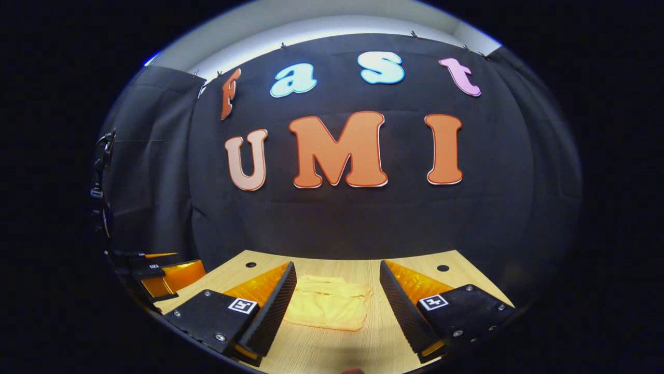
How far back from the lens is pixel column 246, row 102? 0.620m
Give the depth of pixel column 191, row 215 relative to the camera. 0.662m
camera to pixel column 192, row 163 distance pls 0.663m
